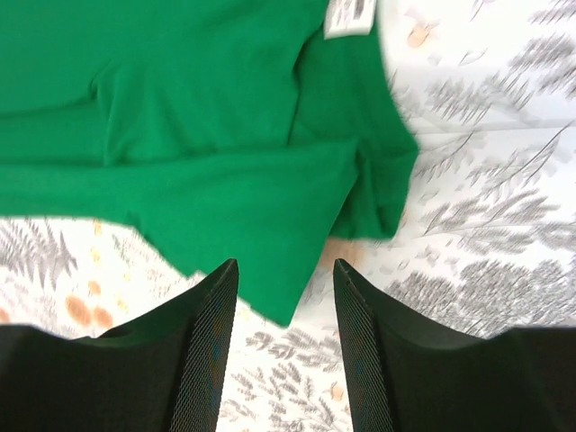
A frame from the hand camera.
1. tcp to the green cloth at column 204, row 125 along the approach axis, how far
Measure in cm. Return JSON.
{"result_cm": 12.5}
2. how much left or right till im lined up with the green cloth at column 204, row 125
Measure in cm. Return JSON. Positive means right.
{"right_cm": -5.7}
